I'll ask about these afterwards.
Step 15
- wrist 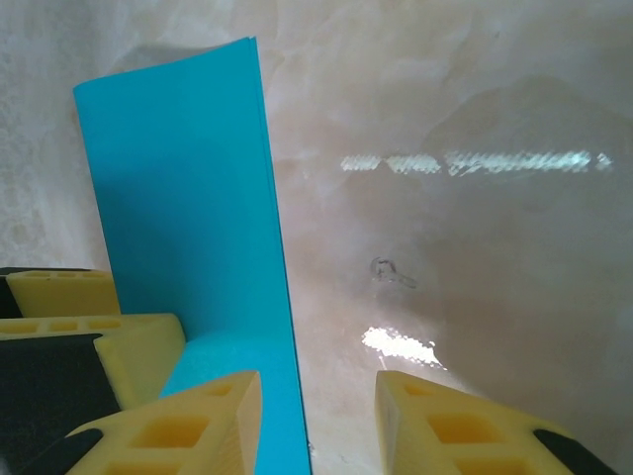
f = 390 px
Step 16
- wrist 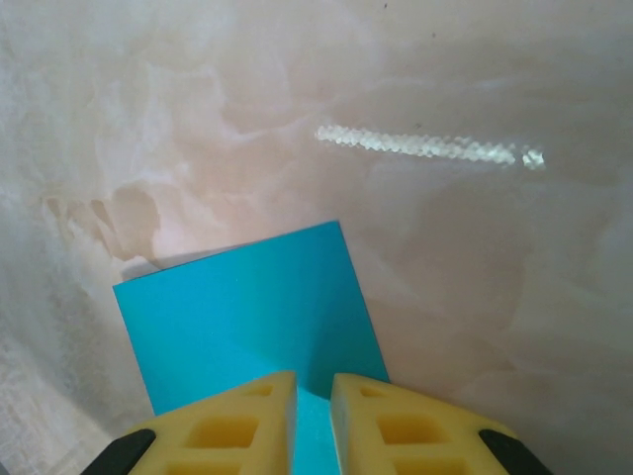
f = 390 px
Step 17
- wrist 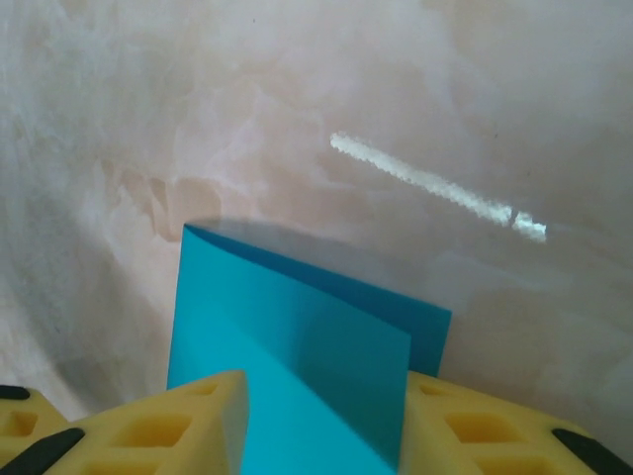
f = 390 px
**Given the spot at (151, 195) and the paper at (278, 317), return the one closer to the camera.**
paper at (278, 317)

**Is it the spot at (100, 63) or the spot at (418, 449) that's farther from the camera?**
spot at (100, 63)

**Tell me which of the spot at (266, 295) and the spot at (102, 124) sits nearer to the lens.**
spot at (266, 295)

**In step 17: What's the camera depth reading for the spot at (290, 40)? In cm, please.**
10.6

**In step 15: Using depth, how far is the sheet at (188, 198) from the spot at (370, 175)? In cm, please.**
7.4

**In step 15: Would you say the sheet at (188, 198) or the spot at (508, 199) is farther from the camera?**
sheet at (188, 198)

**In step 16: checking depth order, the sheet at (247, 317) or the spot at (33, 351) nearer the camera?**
sheet at (247, 317)

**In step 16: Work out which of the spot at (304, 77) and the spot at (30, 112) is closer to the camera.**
spot at (304, 77)

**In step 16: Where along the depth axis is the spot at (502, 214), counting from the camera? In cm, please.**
6.4

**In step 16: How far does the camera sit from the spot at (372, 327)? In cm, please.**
8.4

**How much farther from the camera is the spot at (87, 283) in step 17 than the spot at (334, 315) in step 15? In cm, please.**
6.0

